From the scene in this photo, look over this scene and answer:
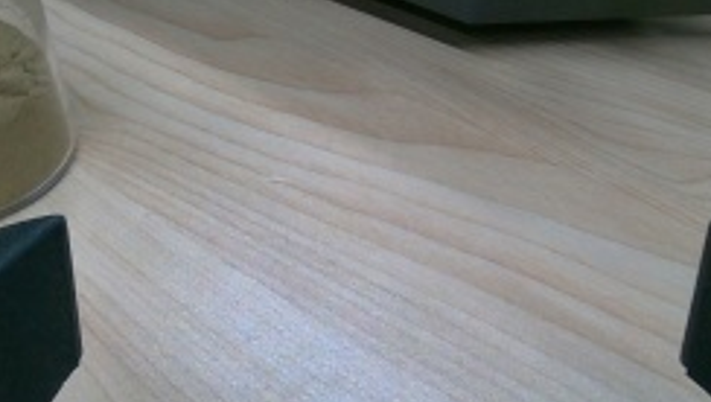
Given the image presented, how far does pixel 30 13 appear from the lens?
0.546 ft

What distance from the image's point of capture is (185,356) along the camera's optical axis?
0.502ft

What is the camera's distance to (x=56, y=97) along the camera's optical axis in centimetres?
18.5

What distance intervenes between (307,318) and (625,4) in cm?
18.1

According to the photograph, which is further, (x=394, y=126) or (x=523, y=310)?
(x=394, y=126)

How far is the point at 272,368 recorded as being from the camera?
152 mm

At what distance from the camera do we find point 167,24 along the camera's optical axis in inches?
10.45

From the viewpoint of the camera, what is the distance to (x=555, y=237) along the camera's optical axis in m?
0.185

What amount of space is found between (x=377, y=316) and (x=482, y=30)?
0.499 feet

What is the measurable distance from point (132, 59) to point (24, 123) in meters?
0.080

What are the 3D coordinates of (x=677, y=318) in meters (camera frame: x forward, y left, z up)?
(0.166, -0.082, -0.030)

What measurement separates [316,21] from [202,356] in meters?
0.164

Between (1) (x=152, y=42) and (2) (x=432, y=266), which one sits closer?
(2) (x=432, y=266)

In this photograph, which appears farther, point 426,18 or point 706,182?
point 426,18

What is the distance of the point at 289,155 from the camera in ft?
0.679

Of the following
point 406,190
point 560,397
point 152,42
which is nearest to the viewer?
point 560,397

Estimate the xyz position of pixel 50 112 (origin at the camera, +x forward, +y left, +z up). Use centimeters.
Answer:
(18.2, 9.0, 2.6)

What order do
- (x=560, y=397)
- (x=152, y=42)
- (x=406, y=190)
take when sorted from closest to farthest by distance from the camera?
(x=560, y=397) < (x=406, y=190) < (x=152, y=42)

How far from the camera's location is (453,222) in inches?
7.39

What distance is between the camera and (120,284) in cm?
16.8

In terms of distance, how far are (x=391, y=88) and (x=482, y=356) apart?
0.113 m

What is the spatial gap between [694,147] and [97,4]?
24.8cm

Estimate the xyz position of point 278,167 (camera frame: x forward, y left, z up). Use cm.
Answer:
(20.3, 2.5, 1.1)
